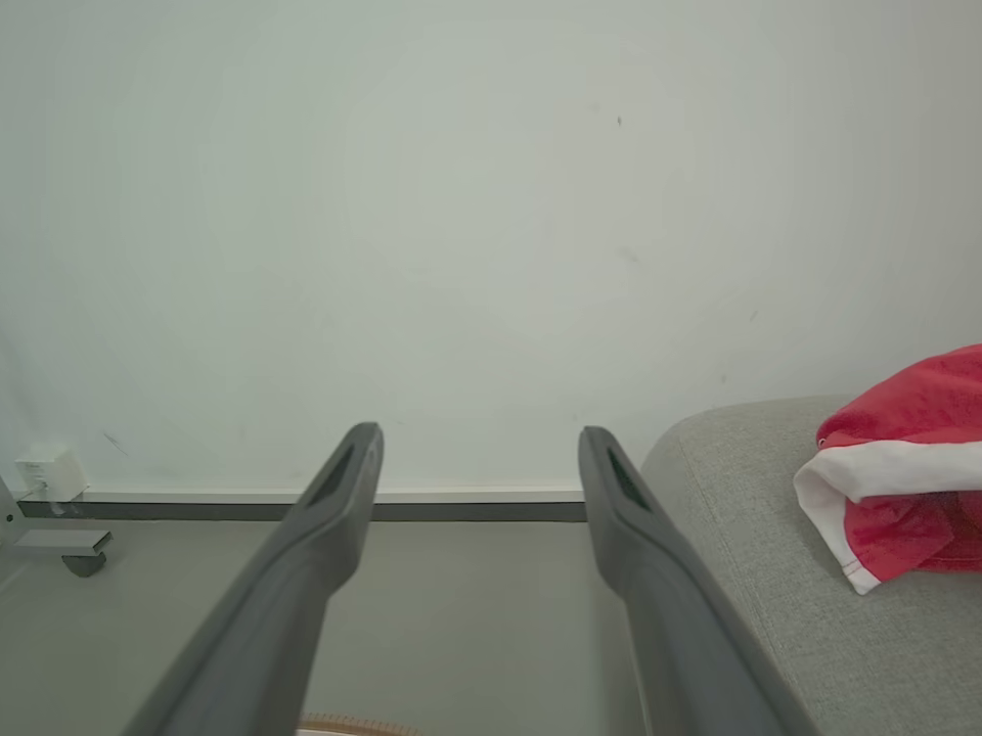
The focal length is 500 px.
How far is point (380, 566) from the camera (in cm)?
79.6
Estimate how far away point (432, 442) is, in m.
0.810
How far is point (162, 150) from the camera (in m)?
0.649
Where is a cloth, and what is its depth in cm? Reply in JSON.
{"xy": [963, 478], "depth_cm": 22.0}
